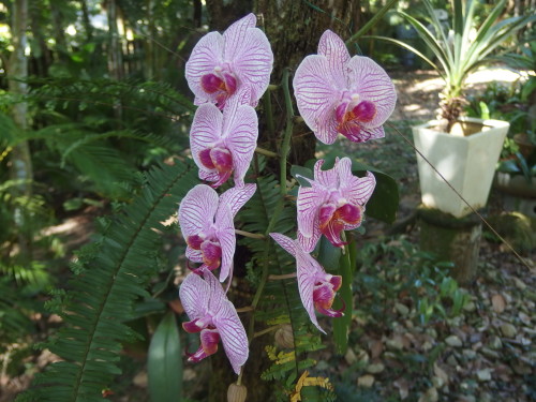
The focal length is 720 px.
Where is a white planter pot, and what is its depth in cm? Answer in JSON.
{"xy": [458, 164], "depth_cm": 163.5}
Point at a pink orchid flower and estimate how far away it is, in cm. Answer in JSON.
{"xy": [343, 93], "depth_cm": 63.9}
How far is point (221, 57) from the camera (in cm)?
66.1
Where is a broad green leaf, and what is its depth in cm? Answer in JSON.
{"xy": [381, 194], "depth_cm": 82.0}
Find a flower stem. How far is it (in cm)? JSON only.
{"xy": [280, 202], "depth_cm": 67.7}
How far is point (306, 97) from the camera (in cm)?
62.5
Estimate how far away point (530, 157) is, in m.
2.056
